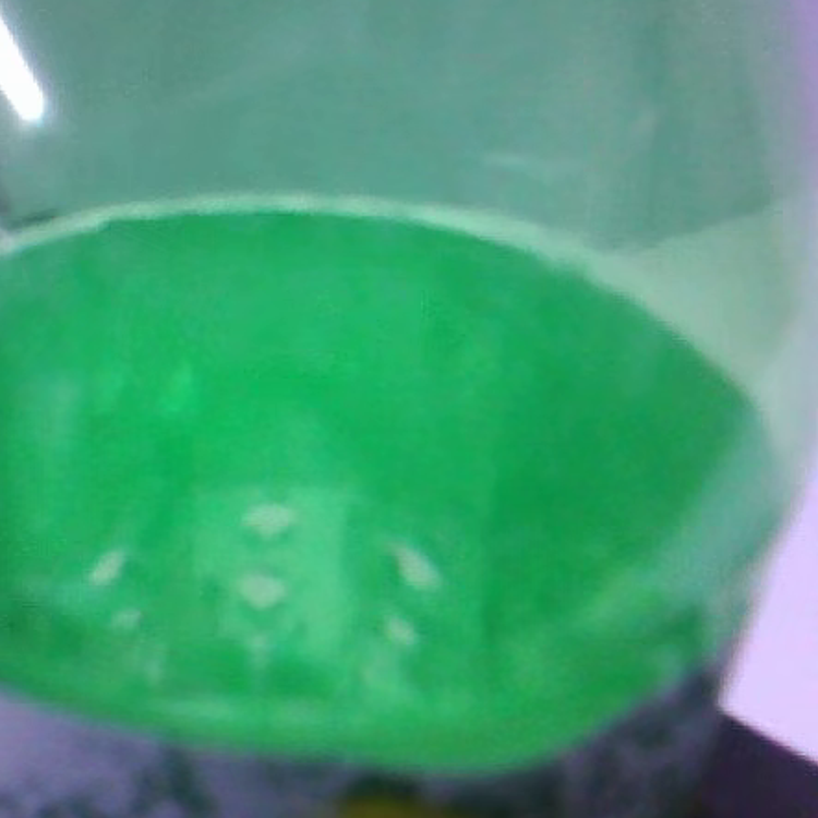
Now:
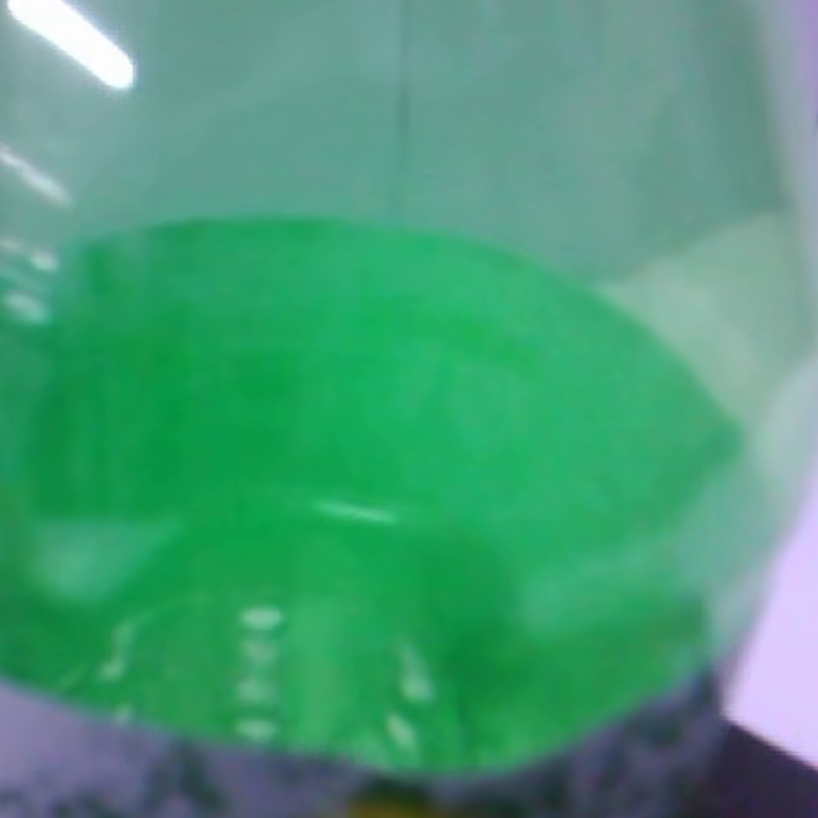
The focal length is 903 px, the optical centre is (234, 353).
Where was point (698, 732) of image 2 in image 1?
on the gripper
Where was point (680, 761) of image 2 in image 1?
on the gripper
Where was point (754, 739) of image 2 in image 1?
on the gripper
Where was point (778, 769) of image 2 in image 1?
on the gripper
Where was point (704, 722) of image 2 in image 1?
on the gripper
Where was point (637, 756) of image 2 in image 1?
on the gripper
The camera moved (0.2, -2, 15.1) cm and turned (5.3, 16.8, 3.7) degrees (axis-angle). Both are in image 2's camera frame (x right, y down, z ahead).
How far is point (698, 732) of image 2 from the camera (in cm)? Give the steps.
Same point in image 1: it moves with the camera, so can't triangulate
Depth by eye ~ 7.4 cm
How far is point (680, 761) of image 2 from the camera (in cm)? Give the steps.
Same point in image 1: it moves with the camera, so can't triangulate
Depth by eye ~ 6.9 cm
